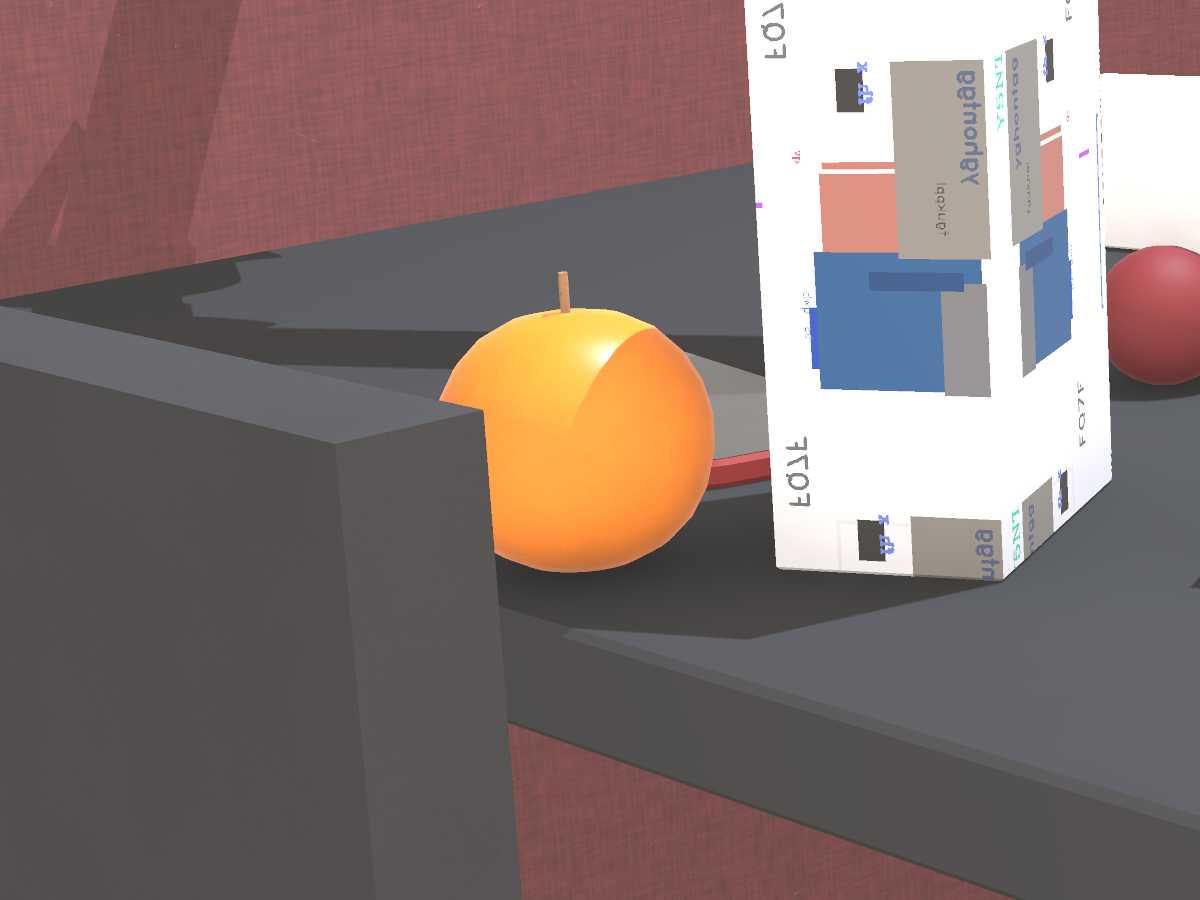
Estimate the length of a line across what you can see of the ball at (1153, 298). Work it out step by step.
Physical size ≈ 4.2 cm
Endpoints: (1153, 246), (1153, 383)
Apparent size = 383 - 246 = 137 px
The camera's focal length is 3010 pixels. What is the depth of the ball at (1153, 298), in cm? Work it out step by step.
Distance = focal length · physical size / apparent size = 3010 · 4.2 / 137 = 92.3 cm
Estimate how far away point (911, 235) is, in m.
0.715
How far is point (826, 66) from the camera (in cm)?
71.4
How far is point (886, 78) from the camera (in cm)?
70.9
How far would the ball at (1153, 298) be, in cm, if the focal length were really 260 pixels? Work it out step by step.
Distance = focal length · physical size / apparent size = 260 · 4.2 / 137 = 8.0 cm
